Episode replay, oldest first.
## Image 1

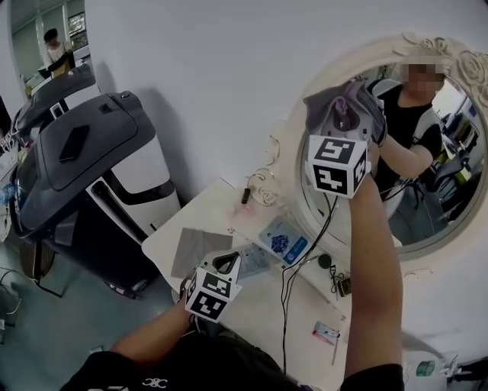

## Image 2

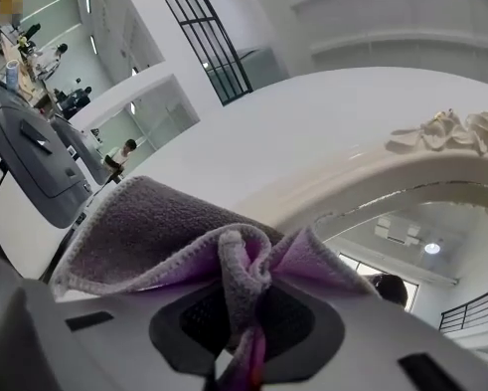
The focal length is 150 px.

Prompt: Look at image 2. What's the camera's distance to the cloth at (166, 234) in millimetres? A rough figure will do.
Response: 91 mm

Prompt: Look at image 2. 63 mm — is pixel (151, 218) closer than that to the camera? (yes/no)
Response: No

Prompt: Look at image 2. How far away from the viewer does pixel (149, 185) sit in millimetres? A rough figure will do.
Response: 86 mm

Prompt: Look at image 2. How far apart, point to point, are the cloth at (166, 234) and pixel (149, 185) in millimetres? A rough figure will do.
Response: 33 mm

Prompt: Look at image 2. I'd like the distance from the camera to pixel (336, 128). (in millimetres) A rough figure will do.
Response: 166 mm

